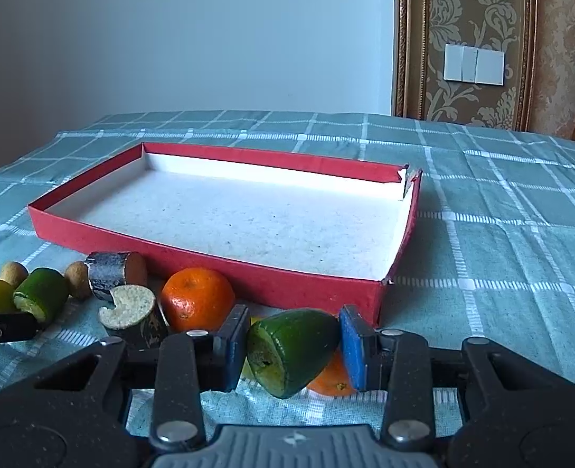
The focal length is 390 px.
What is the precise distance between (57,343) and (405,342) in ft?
0.733

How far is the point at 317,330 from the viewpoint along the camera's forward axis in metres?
0.128

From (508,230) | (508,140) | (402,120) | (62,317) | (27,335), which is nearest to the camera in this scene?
(27,335)

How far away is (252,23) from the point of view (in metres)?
0.838

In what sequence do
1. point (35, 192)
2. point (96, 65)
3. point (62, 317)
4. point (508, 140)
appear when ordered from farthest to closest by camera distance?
point (96, 65), point (508, 140), point (35, 192), point (62, 317)

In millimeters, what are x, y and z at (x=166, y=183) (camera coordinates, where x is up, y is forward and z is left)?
(55, 421, 134)

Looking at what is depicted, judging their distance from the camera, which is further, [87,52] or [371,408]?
[87,52]

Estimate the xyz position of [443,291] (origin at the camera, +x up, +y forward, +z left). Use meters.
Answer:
(-0.041, 0.261, -0.109)

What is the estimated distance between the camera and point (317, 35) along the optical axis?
0.857m

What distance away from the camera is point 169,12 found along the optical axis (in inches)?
32.05

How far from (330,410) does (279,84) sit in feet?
2.823

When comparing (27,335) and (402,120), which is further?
(402,120)

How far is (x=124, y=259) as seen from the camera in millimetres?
243

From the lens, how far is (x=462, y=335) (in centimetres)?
22.2

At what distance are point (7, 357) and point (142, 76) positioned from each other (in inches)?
33.48

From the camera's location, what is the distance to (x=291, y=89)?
3.023 feet

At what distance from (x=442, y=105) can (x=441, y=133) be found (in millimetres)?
340

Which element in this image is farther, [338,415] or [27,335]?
[27,335]

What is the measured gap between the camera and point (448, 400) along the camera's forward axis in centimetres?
17.7

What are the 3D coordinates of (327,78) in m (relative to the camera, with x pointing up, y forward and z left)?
(0.377, 0.910, -0.097)

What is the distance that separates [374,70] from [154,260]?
0.819m

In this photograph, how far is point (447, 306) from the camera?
9.74 inches

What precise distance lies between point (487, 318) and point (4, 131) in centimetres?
122.3
